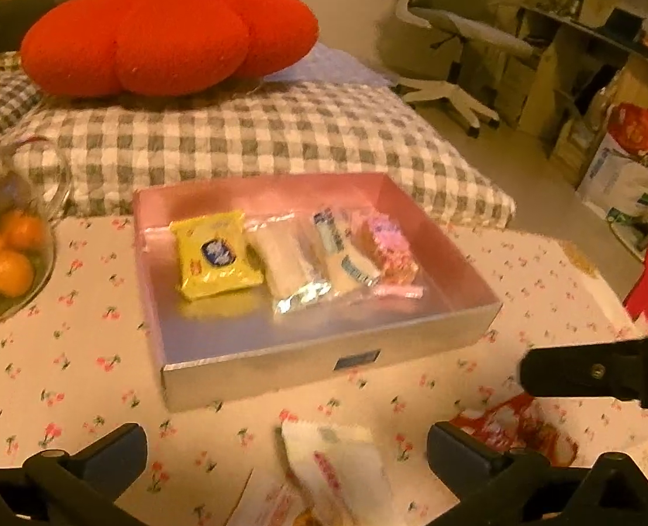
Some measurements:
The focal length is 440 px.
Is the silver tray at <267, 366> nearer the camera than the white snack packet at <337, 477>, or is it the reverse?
That's the white snack packet.
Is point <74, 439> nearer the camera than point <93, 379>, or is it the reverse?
That's point <74, 439>.
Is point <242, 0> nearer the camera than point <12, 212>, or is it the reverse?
That's point <12, 212>.
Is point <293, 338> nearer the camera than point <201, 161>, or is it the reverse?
That's point <293, 338>.
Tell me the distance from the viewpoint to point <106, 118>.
It's about 38.2 cm away.
